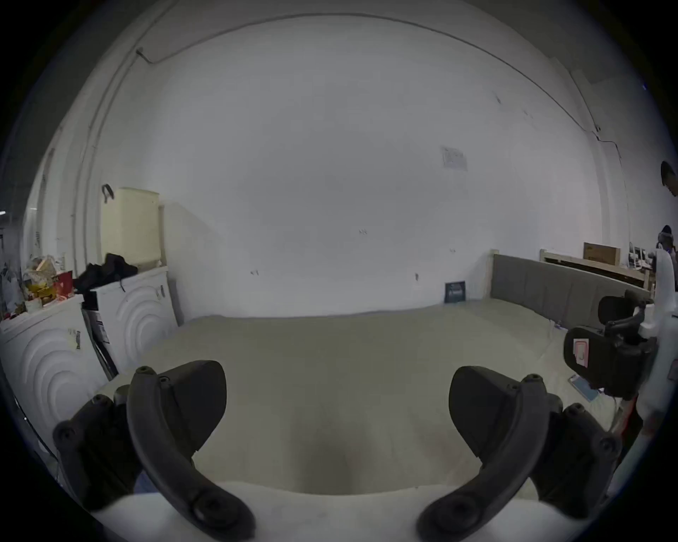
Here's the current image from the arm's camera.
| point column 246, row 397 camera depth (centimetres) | 47.3 |
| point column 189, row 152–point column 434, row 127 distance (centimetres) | 166.8 |
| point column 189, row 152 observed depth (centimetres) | 94.7 |
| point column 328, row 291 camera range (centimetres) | 117.2 |
